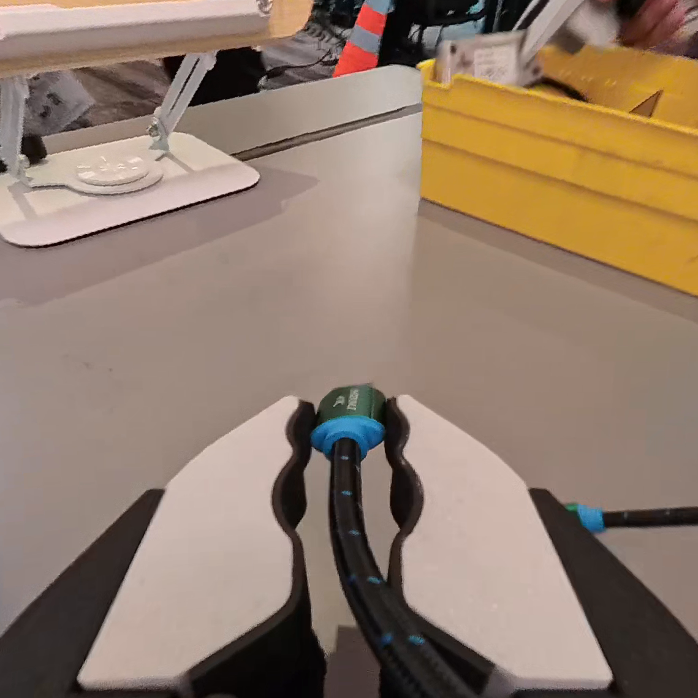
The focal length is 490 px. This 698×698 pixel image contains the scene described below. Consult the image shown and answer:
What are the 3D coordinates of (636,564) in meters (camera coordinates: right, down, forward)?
(0.129, 0.097, 0.205)

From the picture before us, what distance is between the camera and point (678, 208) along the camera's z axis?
35.3 centimetres

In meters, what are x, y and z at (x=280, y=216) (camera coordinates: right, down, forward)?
(-0.059, -0.108, 0.458)

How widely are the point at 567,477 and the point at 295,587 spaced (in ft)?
0.699

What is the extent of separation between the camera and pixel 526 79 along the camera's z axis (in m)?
0.475

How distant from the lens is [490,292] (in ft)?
1.239

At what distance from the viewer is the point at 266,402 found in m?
0.277

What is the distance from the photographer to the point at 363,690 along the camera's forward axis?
0.160 meters

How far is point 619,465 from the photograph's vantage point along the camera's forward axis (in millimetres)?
250

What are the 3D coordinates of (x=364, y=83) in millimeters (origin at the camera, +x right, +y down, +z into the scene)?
(23, -366, 797)

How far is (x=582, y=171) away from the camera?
0.388 meters

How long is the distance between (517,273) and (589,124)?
4.05 inches

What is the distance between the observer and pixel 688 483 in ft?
0.796

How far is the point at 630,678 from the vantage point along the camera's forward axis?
0.180 ft
